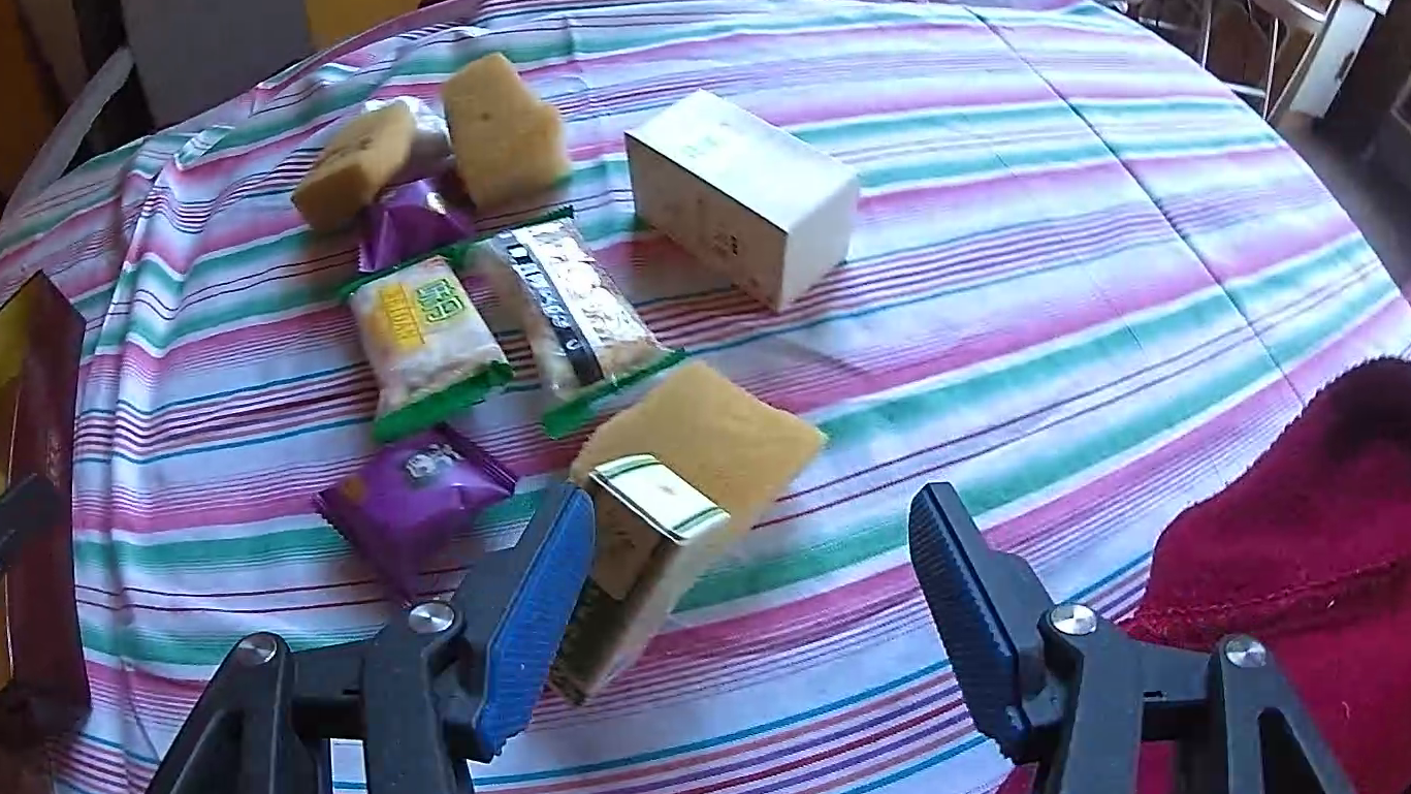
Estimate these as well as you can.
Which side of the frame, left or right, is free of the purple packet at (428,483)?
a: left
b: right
b
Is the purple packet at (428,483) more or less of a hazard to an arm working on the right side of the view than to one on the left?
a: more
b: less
b
